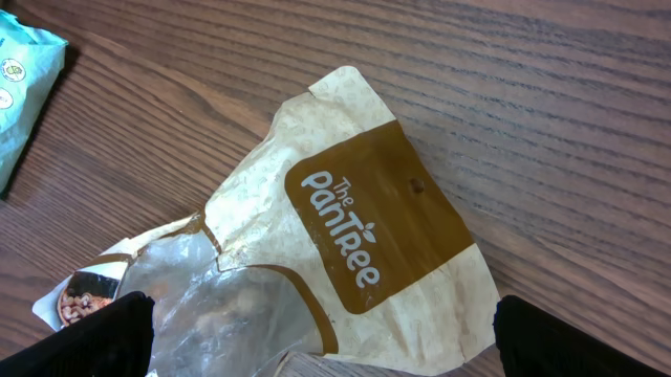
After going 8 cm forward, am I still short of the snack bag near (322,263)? No
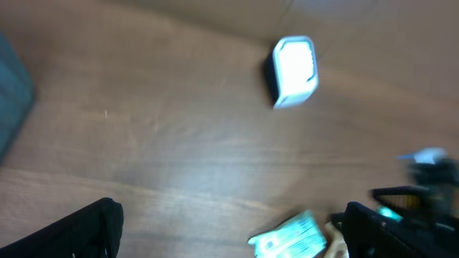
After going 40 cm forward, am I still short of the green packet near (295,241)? No
